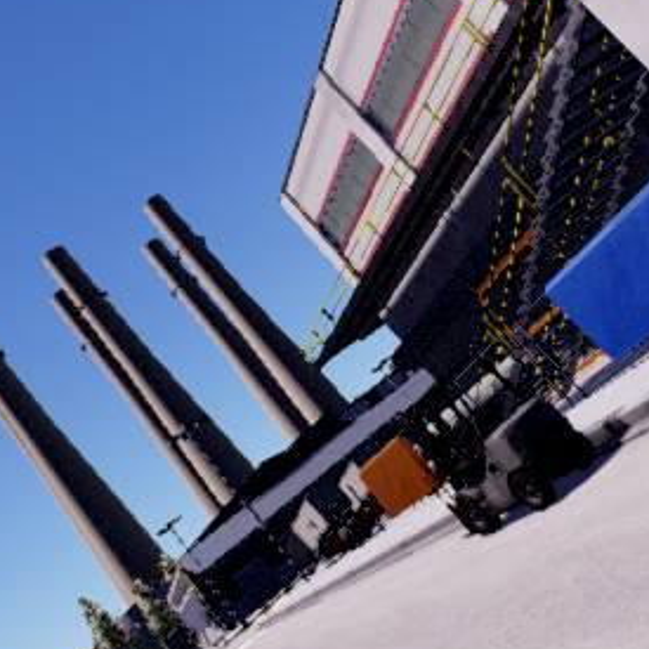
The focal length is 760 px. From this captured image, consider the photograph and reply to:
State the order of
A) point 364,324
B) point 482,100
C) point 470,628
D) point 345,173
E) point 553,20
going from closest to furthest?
point 470,628 < point 553,20 < point 482,100 < point 345,173 < point 364,324

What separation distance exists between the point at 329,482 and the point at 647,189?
49.4 meters

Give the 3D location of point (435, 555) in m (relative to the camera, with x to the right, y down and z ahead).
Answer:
(2.09, 4.30, 13.80)

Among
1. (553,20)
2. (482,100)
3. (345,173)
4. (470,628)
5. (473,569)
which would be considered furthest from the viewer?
(345,173)

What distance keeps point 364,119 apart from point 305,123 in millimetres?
4158

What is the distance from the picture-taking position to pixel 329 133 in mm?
31592

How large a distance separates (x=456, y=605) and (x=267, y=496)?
210 ft

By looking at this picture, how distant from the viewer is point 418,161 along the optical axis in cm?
2818

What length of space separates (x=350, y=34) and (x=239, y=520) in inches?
2032

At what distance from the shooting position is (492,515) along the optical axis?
10873 mm

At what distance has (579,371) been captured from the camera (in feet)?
79.3

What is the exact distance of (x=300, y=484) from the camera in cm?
6922

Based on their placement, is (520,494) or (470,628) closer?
(470,628)

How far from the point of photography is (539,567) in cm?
744

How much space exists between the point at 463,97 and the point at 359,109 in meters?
9.42

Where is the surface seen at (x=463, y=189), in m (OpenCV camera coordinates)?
(5.09, -4.81, 27.11)

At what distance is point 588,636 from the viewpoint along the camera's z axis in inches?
194

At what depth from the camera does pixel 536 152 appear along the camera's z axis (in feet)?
77.6

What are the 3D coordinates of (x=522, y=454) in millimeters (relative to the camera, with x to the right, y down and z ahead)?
(2586, 1684, 9600)

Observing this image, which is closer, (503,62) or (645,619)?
(645,619)

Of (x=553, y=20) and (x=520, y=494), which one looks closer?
(x=520, y=494)

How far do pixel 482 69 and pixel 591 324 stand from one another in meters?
8.51

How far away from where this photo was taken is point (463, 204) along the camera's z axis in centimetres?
2750
